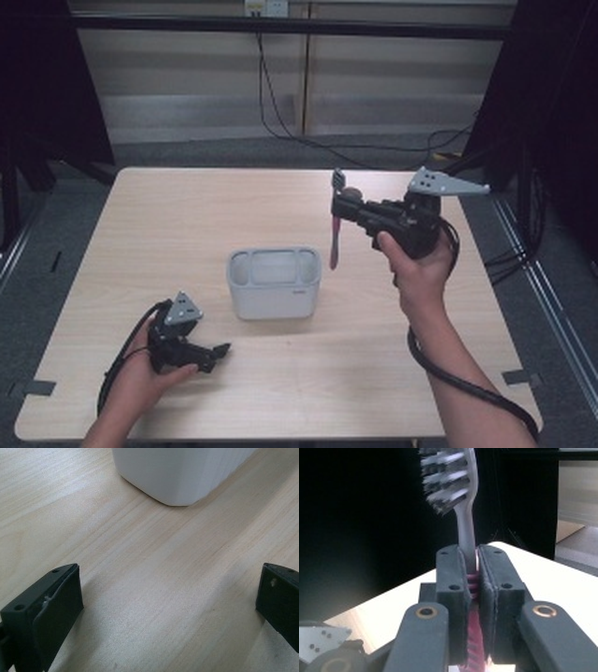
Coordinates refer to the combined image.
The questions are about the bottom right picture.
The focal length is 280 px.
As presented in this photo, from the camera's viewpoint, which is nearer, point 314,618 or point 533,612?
point 533,612

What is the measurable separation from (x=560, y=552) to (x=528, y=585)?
4.598 ft

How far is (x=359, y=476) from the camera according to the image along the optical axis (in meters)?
1.20

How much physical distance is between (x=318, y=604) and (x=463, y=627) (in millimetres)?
1377

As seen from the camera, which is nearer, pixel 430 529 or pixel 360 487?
pixel 360 487

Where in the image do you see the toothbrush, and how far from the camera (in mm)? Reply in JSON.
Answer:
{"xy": [455, 476], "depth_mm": 88}

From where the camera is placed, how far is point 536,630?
0.209 ft

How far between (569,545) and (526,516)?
57.6cm

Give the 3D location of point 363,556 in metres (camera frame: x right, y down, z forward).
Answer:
(-0.413, -0.019, 1.326)

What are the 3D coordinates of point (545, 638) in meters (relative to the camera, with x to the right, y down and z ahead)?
(0.021, 0.017, 0.061)

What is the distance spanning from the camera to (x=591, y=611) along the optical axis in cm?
43.9

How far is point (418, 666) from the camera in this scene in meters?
0.05

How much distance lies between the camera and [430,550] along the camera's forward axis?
1509mm

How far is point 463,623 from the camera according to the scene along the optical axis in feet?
0.26

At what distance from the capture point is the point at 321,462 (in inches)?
43.79

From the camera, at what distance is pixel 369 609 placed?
1.884 ft

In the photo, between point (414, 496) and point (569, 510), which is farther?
point (569, 510)

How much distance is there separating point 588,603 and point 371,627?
38.6 centimetres
